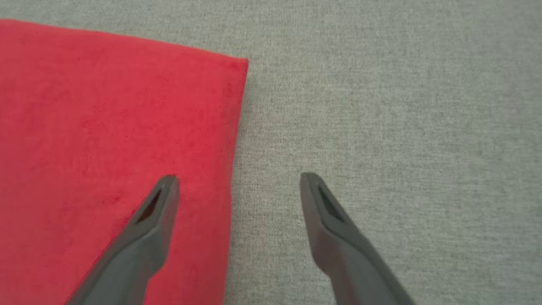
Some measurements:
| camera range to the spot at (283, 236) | 14 cm |
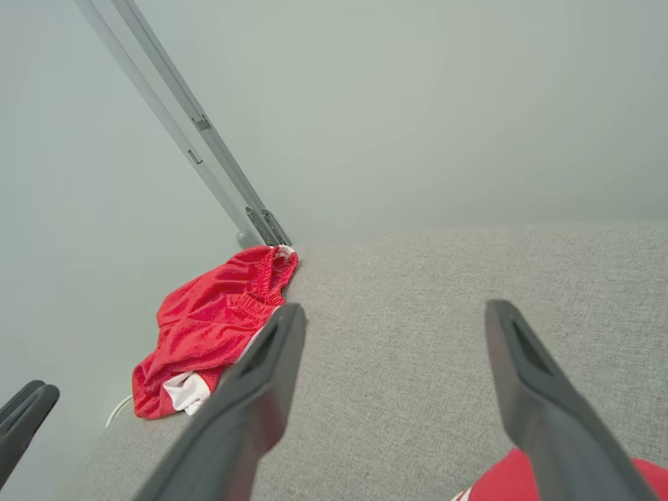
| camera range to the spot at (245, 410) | 8 cm |
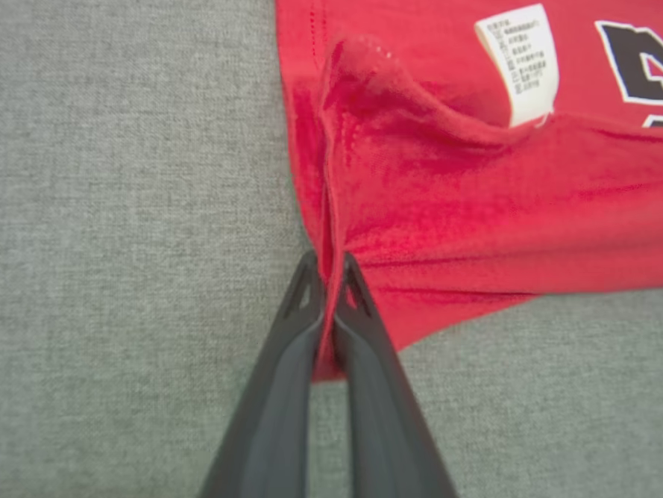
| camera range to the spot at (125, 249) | 10 cm |
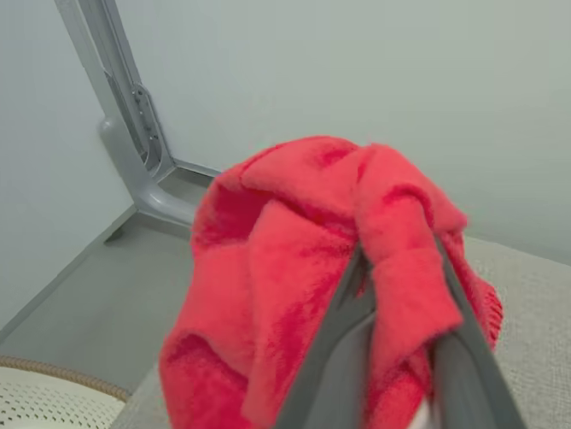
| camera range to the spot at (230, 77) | 71 cm |
